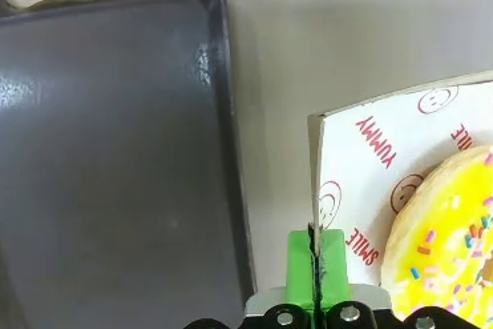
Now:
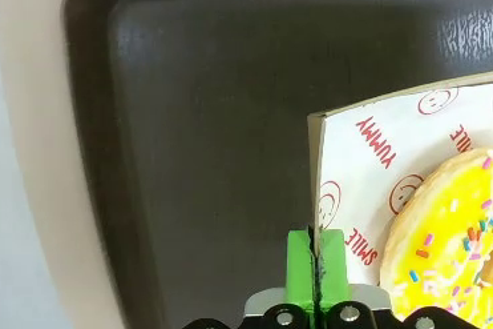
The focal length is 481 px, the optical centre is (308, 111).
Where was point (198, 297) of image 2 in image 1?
[20, 253]
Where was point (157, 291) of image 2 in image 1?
out of view
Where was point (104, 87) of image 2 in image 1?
out of view
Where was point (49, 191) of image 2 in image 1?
out of view
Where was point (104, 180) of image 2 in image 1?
out of view
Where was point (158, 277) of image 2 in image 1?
out of view
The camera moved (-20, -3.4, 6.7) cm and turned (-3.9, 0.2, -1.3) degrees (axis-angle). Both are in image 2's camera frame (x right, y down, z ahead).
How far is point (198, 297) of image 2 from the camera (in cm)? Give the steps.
Match in image 1: (20, 253)
Lens distortion: too large to triangulate
Depth by eye ≈ 33.0 cm
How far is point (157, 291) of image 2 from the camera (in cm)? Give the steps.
Match in image 1: out of view, so can't triangulate
Depth by eye ≈ 32.8 cm
